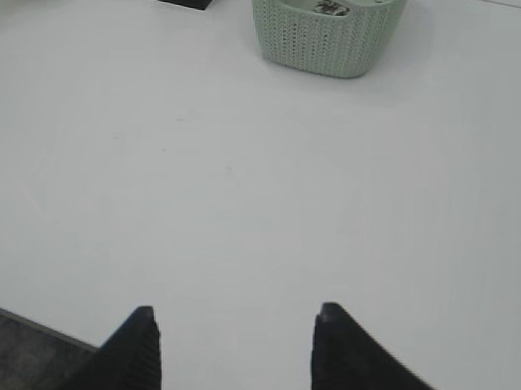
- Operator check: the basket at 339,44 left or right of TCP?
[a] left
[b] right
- b
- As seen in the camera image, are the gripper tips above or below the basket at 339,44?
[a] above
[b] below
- b
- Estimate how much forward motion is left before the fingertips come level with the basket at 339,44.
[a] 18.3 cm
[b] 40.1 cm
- b
